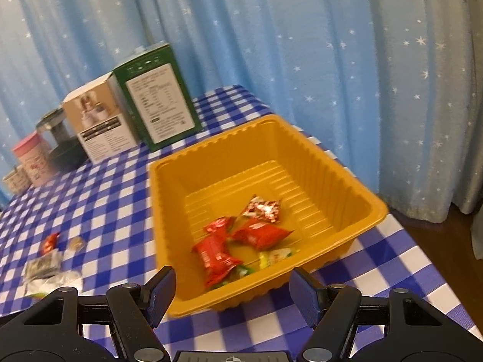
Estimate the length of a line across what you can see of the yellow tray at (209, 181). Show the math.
True span: about 21.5 cm
Edges: (156, 249), (346, 170)
Span in the image = sqrt((346 - 156)^2 + (249 - 170)^2) = 206 px
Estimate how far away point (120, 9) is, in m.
0.626
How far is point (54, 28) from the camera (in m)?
0.683
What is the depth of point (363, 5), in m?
0.668
